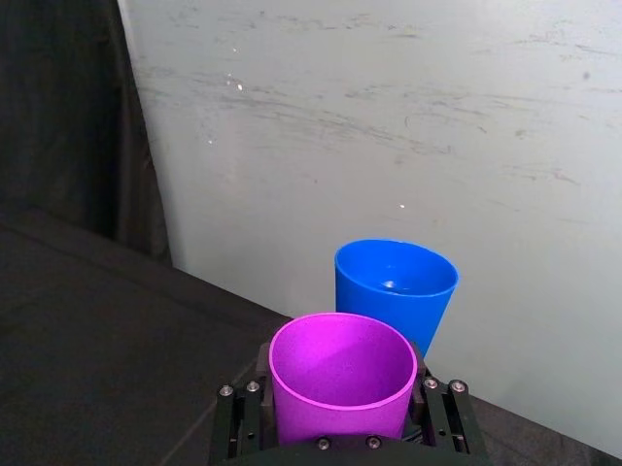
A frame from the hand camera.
deeper object, the spot at (322, 81) vs the spot at (49, 306): The spot at (322, 81)
the spot at (118, 127) observed depth: 797 mm
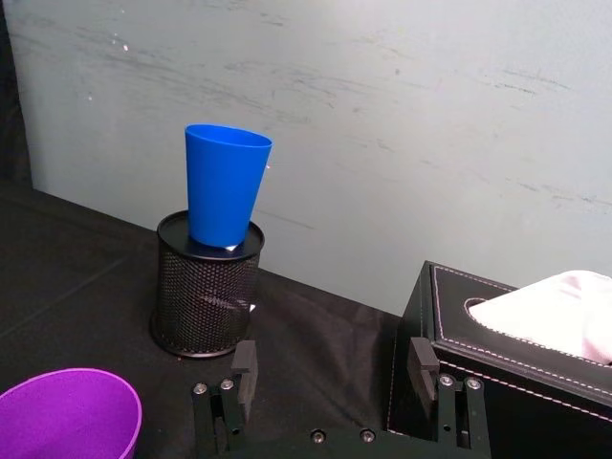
deeper object, the spot at (52, 332) vs the spot at (31, 242): The spot at (31, 242)
the spot at (527, 124) observed depth: 552 mm
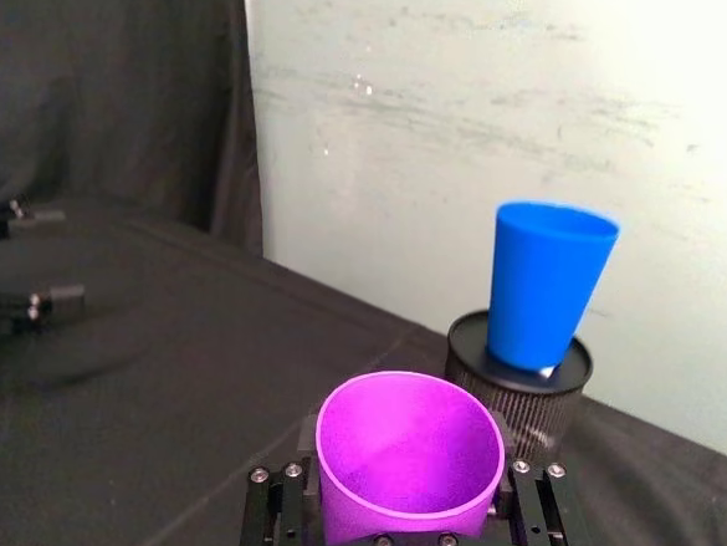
deeper object, the spot at (448, 435) vs the spot at (118, 60): The spot at (118, 60)
the spot at (220, 337) observed depth: 446 mm
